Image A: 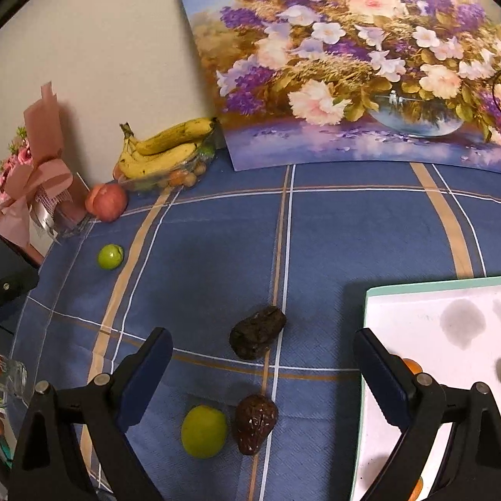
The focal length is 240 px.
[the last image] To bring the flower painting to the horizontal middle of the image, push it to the left.
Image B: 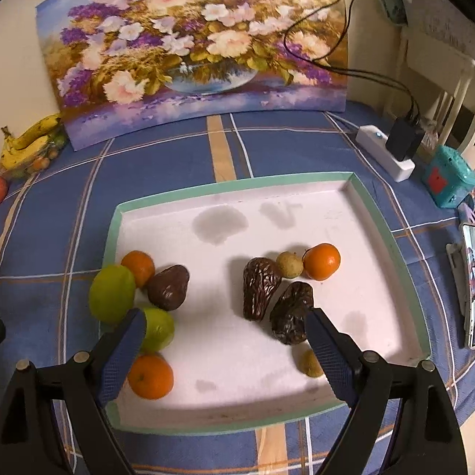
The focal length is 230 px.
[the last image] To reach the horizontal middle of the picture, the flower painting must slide right.
